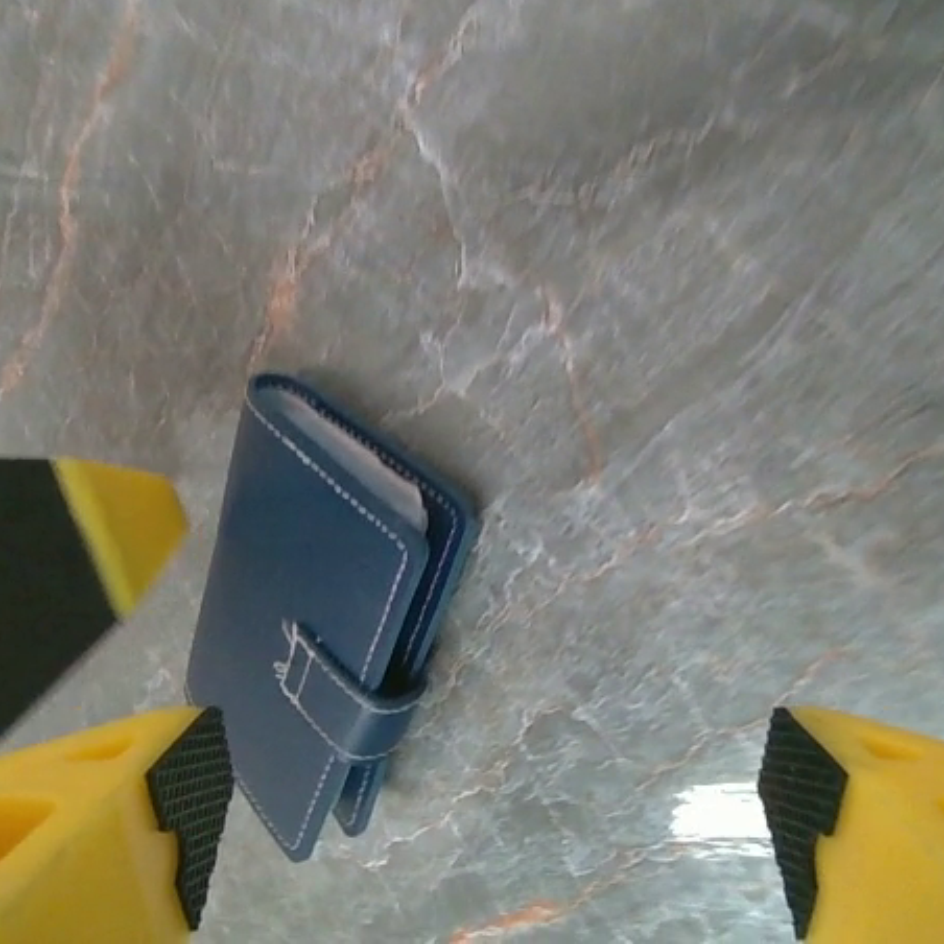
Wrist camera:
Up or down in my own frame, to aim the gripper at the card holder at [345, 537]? Shift down.
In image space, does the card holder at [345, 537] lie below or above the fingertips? The card holder at [345, 537] appears above the fingertips in the picture.
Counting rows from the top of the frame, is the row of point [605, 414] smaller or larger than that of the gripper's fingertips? The row number is smaller for point [605, 414].
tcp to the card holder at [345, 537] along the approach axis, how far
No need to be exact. 0.09 m ahead.
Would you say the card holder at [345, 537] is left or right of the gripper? The card holder at [345, 537]? left.
